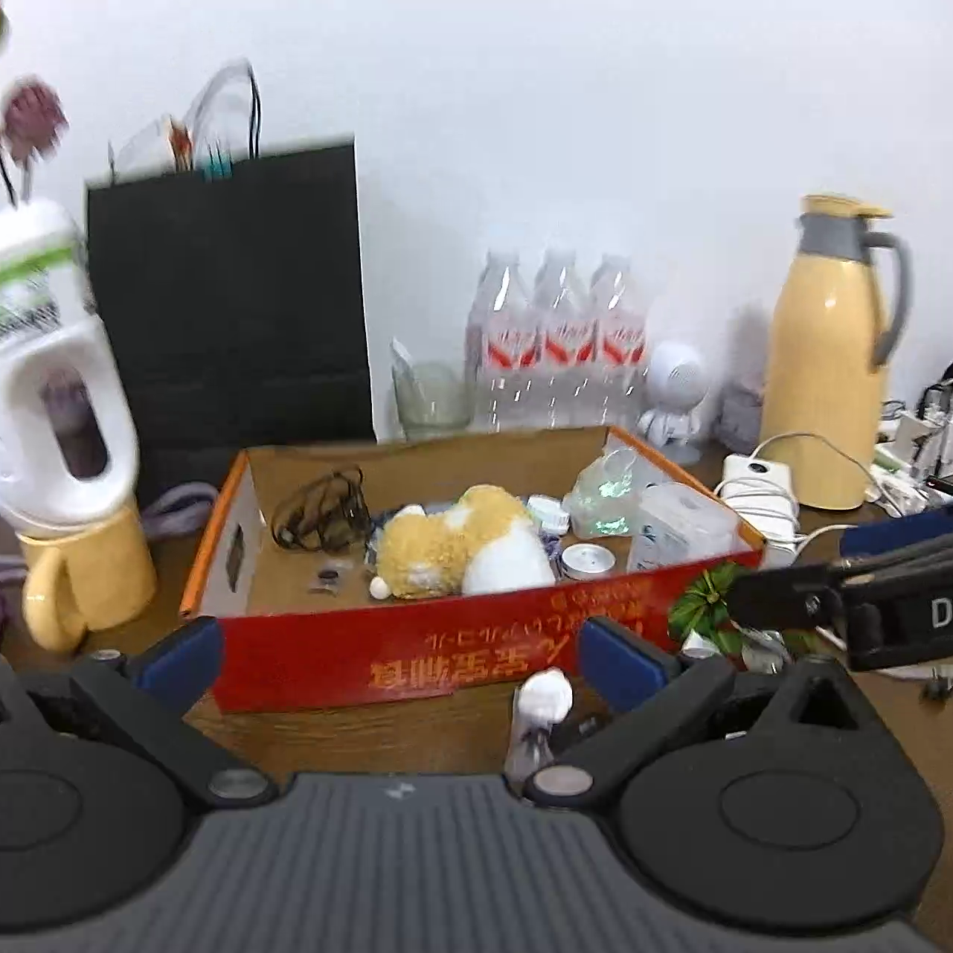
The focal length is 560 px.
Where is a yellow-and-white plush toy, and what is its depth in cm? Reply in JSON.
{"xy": [481, 544], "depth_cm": 32.6}
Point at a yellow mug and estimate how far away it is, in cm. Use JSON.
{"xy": [93, 578], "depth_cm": 33.0}
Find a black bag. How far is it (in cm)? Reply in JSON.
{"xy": [229, 296], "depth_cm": 43.8}
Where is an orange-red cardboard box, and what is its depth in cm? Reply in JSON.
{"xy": [295, 649], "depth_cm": 25.9}
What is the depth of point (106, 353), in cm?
31.9
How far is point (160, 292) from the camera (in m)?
0.431
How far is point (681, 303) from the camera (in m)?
0.582
